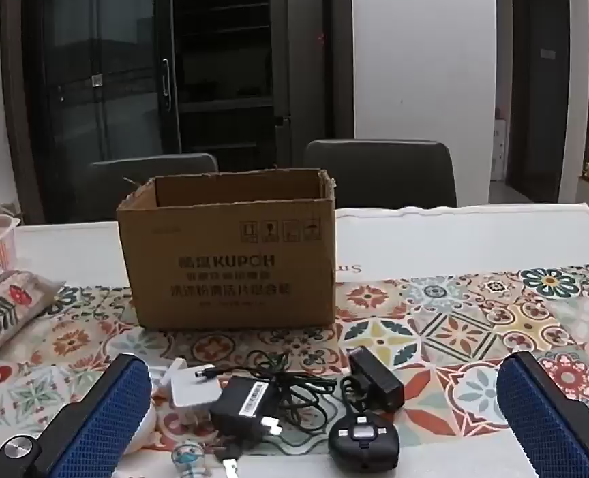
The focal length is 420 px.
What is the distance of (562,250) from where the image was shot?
607 mm

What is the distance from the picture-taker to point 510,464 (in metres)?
0.263

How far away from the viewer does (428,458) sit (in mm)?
285

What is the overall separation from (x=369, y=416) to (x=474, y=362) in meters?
0.148

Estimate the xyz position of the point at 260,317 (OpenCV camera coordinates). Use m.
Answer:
(-0.037, 0.086, 0.455)

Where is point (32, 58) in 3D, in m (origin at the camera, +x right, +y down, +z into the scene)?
(-1.222, -0.819, 1.532)

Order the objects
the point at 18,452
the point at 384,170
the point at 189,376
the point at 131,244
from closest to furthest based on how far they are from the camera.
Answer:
the point at 18,452
the point at 189,376
the point at 131,244
the point at 384,170

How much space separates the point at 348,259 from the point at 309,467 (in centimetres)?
37.8

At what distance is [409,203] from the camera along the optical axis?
3.182 ft

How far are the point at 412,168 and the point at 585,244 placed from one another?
18.05 inches

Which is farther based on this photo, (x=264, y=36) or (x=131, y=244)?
(x=264, y=36)

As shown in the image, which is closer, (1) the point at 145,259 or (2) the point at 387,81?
(1) the point at 145,259

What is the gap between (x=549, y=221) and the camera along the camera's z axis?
728mm

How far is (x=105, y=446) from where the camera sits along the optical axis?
86 mm

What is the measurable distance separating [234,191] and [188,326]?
0.185m

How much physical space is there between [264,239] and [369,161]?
63.0cm

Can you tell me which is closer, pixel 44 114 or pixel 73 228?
pixel 73 228

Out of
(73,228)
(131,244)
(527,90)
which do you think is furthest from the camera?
(527,90)

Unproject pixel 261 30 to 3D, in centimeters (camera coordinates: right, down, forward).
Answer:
(-24.4, -142.6, 263.4)

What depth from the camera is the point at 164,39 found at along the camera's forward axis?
1.527 metres

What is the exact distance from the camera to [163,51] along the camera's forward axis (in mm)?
1546

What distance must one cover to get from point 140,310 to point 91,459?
39.7cm

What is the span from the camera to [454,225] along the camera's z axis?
0.736 meters
